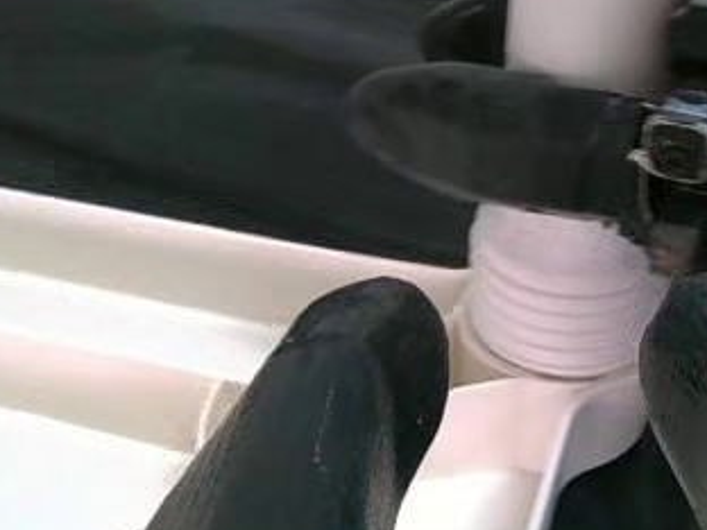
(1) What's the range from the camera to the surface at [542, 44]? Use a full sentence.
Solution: The range from the camera to the surface at [542, 44] is 17.4 centimeters.
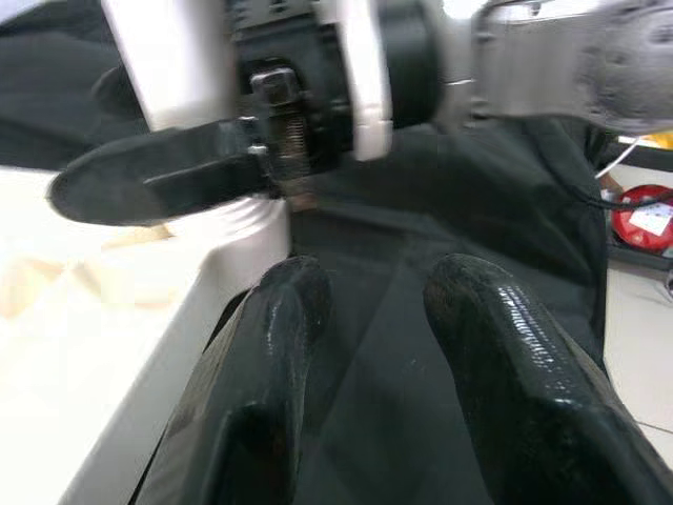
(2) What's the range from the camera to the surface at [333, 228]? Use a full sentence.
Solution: The range from the camera to the surface at [333, 228] is 32.5 centimeters.
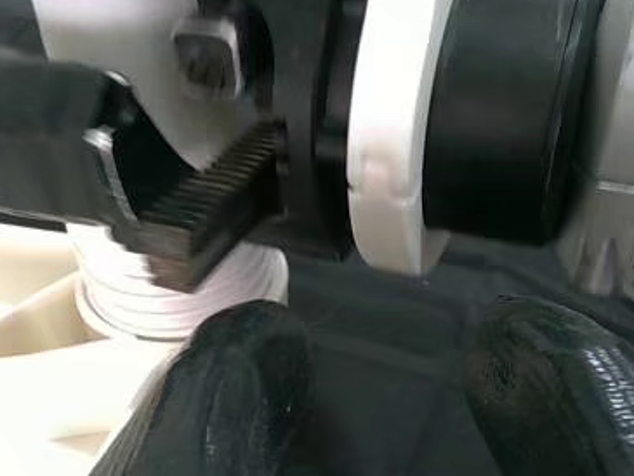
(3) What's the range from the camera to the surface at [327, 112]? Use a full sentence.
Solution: The range from the camera to the surface at [327, 112] is 10.6 centimeters.
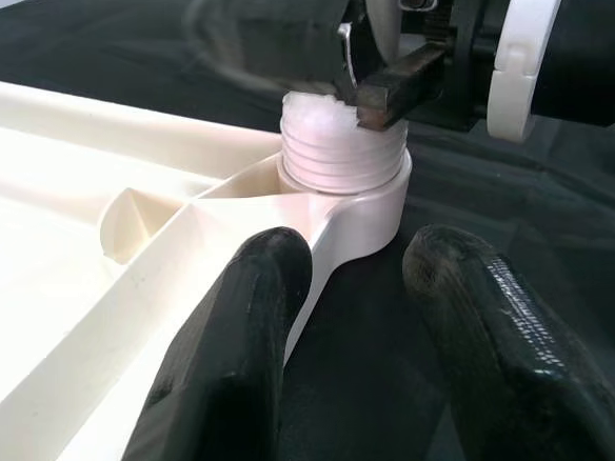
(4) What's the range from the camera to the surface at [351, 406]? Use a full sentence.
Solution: The range from the camera to the surface at [351, 406] is 16.0 centimeters.
